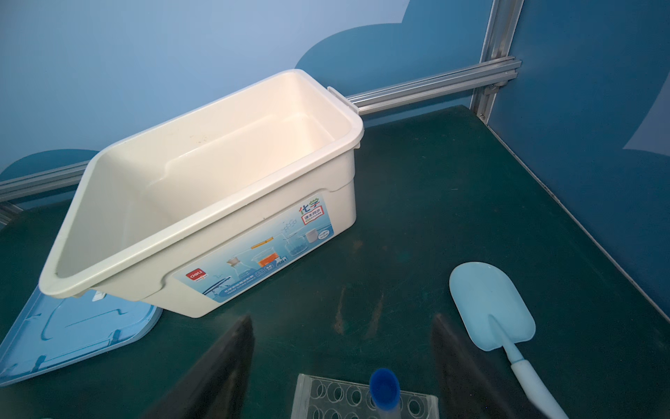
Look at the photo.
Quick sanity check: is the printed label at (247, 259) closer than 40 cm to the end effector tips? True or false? true
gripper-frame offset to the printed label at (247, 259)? left by 10.8 cm / down by 11.5 cm / forward by 16.4 cm
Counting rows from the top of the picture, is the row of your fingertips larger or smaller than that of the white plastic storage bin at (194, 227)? larger
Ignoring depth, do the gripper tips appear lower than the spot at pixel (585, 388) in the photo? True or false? false
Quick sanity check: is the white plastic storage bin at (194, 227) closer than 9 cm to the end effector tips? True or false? false
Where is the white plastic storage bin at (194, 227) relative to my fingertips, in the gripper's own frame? left by 12.6 cm / down by 3.5 cm / forward by 11.4 cm
